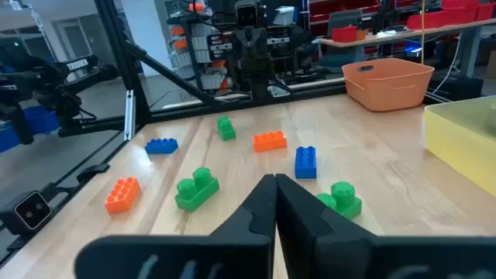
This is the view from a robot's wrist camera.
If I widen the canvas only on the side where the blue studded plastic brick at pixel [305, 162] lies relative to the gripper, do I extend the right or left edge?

right

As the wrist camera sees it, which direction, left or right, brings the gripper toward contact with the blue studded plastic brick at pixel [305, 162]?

right

